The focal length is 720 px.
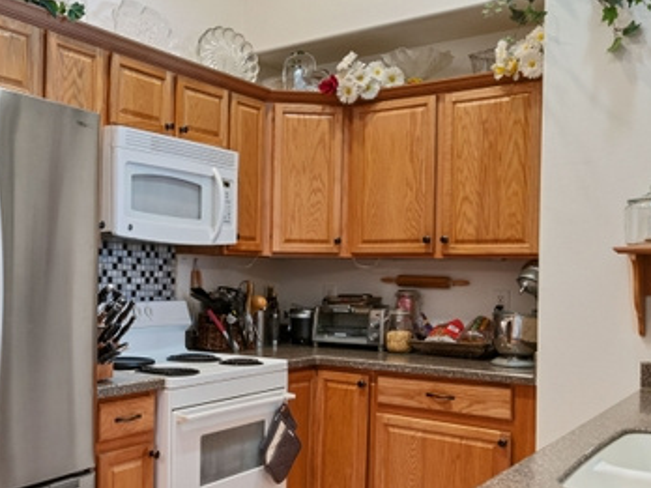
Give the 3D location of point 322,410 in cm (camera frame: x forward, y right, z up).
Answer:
(332, -3, -77)

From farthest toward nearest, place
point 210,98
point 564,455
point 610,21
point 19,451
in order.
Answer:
1. point 210,98
2. point 610,21
3. point 19,451
4. point 564,455

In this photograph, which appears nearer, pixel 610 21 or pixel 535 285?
pixel 610 21

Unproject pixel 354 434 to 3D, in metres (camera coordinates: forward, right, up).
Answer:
(3.24, 0.12, -0.86)

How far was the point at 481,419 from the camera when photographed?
300 cm

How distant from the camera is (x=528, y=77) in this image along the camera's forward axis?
10.7ft

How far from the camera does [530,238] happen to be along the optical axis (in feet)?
10.8

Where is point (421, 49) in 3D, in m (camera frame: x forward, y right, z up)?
(3.94, 0.47, 1.00)

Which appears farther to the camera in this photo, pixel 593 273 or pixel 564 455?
pixel 593 273

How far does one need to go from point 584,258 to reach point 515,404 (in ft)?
2.04

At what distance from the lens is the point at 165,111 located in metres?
3.05

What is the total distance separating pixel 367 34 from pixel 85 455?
2.65m

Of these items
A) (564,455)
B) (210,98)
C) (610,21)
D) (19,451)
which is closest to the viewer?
(564,455)

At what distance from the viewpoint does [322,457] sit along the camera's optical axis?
3.31 m

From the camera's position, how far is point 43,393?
1.93m

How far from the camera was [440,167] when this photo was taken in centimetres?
348

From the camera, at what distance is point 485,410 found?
299cm

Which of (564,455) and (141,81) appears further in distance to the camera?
(141,81)

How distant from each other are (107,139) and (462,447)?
74.2 inches

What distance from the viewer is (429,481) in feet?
10.1

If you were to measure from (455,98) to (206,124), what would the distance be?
1.13 meters

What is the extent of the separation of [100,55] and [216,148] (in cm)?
67

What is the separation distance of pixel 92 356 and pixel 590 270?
1.79 m
